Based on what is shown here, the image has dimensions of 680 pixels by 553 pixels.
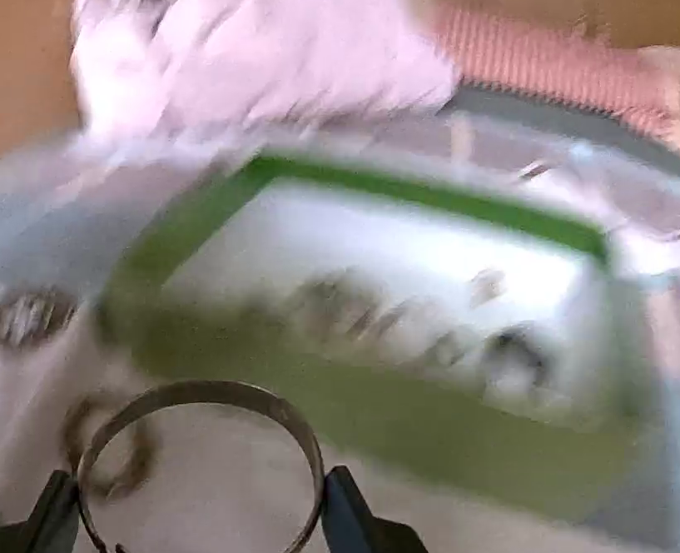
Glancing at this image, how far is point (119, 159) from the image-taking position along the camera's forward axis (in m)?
0.576

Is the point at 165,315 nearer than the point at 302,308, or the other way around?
the point at 165,315

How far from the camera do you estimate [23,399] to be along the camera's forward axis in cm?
25.4

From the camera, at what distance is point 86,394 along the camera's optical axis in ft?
0.874

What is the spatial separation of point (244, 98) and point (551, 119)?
560 mm

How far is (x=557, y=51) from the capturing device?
0.941 meters

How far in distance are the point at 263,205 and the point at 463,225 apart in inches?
6.32

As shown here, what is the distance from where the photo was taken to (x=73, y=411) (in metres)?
0.254

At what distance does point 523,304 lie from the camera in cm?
37.0

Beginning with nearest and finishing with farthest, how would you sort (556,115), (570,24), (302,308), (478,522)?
1. (478,522)
2. (302,308)
3. (556,115)
4. (570,24)

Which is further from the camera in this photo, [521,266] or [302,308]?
[521,266]

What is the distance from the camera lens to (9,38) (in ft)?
1.679

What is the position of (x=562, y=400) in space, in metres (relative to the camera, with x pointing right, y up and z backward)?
(0.142, -0.069, -0.291)

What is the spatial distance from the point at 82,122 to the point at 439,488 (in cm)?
70.5

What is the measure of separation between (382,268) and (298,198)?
9.0cm

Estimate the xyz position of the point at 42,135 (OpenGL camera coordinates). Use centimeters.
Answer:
(-39.4, 21.1, -60.5)

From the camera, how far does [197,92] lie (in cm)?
59.4
